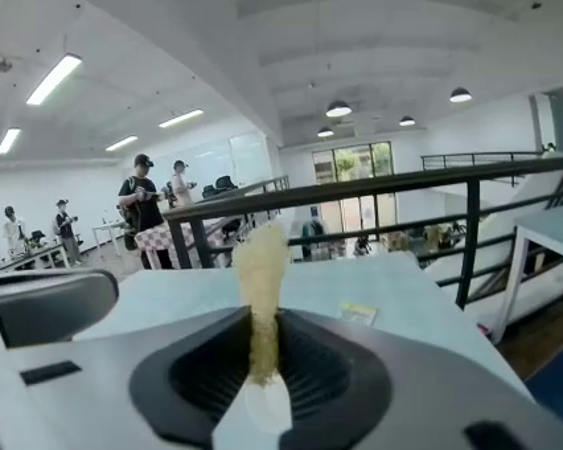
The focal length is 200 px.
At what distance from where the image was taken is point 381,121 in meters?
5.050

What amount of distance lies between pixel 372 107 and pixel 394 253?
595.3cm

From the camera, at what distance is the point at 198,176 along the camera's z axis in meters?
4.675

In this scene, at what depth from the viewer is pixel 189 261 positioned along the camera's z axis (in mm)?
1057

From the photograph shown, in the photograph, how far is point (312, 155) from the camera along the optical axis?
5.519 metres

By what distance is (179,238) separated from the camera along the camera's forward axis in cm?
101.5

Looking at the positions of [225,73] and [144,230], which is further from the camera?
[144,230]

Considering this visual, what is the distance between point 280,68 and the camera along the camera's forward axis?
333.3cm

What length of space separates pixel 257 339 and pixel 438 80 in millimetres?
6650

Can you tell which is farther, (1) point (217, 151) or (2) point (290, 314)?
(1) point (217, 151)

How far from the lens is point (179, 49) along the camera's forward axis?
1025 mm

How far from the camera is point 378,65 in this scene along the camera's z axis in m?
3.379

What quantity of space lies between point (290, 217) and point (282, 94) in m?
3.051

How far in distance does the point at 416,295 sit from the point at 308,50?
414.1cm

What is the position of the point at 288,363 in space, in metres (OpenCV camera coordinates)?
(0.005, 0.073, 0.095)

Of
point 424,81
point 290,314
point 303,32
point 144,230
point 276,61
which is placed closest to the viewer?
point 290,314

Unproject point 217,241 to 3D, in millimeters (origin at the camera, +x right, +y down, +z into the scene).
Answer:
(-545, 144, 1648)

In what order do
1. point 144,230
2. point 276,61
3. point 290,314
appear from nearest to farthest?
point 290,314 < point 144,230 < point 276,61

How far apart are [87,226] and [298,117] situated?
253.62 inches

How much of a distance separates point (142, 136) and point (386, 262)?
6.032m

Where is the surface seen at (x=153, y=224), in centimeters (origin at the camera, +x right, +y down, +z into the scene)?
(-154.8, 0.7, 216.4)

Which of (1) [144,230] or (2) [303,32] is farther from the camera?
(2) [303,32]

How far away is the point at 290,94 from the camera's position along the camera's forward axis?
436.9 centimetres
